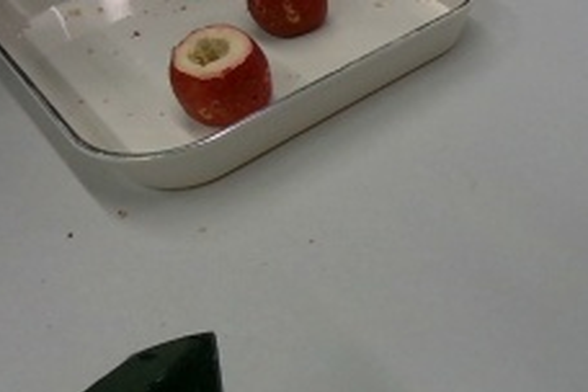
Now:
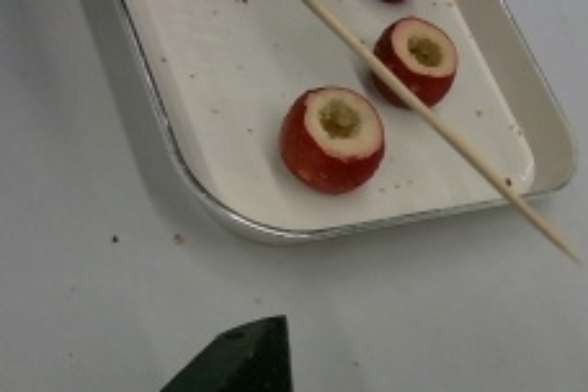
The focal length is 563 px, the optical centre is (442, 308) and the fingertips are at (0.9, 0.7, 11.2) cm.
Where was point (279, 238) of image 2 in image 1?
[186, 160]
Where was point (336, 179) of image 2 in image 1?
[227, 98]
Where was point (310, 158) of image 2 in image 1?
[195, 92]
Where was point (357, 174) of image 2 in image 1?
[245, 85]
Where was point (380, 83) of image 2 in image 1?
[260, 22]
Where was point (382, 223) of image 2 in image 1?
[287, 99]
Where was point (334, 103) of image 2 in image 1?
[200, 42]
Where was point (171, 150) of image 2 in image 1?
[63, 129]
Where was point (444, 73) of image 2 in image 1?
out of view
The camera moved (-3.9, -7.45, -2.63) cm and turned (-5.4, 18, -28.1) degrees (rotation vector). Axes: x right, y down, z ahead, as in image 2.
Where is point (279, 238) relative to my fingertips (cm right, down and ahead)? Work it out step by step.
Match in image 1: (186, 160)
Lens distortion: small
Without the rotation = (186, 160) rotated by (5.4, -18, 28.1) degrees = (70, -114)
Shift in y = -114 - 238 = -352 px
Pixels from centre = -114 - 308 = -422 px
Depth = (focal length × move down - pixels from centre × move ahead) / shift = (563 × (-7.45) - (-422) × (-2.63)) / (-352) = (-4194.35 - 1109.86) / (-352) = -5304.21 / (-352) = 15.1 cm
Right of the camera = (x - centre x) × depth / focal length = (279 - 442) × 15.1 / 563 = -4.4 cm
Down from the camera = (y - centre y) × depth / focal length = (238 - 308) × 15.1 / 563 = -1.9 cm
From the fingertips = (right, down, depth) - fingertips = (-4.4, -1.9, 15.1) - (0.9, 0.7, 11.2) = (-5.3, -2.6, 3.9) cm
Between the fingers? no
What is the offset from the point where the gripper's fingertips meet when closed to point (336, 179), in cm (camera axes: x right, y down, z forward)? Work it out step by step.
Match in image 1: (227, 98)
Lens distortion: small
Without the rotation = (227, 98) rotated by (5.4, -18, 28.1) degrees = (157, -147)
Shift in y = -147 - 179 = -326 px
Pixels from centre = -147 - 308 = -455 px
Depth = (focal length × move down - pixels from centre × move ahead) / shift = (563 × (-7.45) - (-455) × (-2.63)) / (-326) = (-4194.35 - 1196.65) / (-326) = -5391 / (-326) = 16.5 cm
Right of the camera = (x - centre x) × depth / focal length = (336 - 442) × 16.5 / 563 = -3.1 cm
Down from the camera = (y - centre y) × depth / focal length = (179 - 308) × 16.5 / 563 = -3.8 cm
From the fingertips = (right, down, depth) - fingertips = (-3.1, -3.8, 16.5) - (0.9, 0.7, 11.2) = (-4.0, -4.5, 5.3) cm
Between the fingers? no
